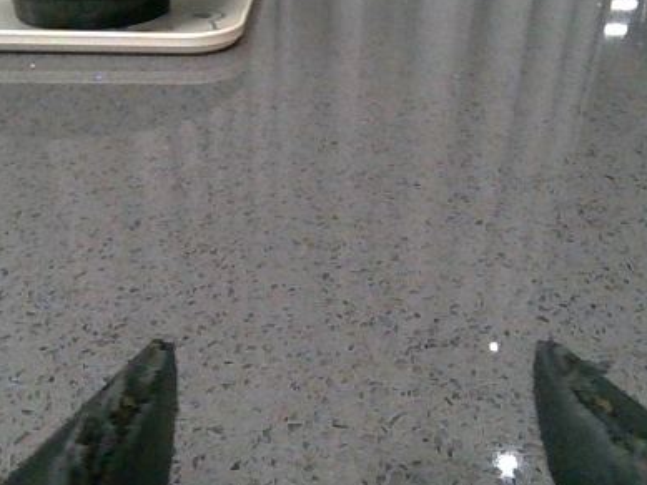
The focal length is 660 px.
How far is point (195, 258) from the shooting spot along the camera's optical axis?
0.221 m

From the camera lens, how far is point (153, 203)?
0.250m

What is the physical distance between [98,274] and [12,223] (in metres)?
0.051

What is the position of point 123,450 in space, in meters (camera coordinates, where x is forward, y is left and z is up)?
(0.078, 0.023, -0.025)

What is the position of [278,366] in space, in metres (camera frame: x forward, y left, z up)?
(0.180, 0.012, -0.033)

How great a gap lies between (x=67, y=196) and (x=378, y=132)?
143mm

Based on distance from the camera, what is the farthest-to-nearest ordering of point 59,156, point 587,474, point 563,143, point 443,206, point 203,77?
point 203,77 → point 563,143 → point 59,156 → point 443,206 → point 587,474

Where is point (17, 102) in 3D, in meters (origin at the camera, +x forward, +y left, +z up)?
(0.333, 0.159, 0.073)

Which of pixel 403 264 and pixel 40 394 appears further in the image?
pixel 403 264

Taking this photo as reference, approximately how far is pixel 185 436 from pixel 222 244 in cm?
8.3

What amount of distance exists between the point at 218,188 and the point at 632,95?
23.7cm

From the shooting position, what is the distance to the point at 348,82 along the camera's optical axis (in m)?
0.367

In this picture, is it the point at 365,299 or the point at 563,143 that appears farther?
the point at 563,143

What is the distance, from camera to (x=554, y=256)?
228 mm

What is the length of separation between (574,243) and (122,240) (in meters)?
0.158

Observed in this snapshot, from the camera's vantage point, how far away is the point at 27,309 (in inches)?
7.68

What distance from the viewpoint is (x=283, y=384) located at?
0.174 m

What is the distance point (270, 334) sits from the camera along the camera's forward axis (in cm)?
19.0

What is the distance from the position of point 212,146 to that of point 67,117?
8.2 cm

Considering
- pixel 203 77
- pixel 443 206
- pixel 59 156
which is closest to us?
pixel 443 206

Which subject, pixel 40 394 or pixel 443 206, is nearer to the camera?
pixel 40 394

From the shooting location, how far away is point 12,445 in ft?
0.507

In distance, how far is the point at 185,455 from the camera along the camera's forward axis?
6.08 inches
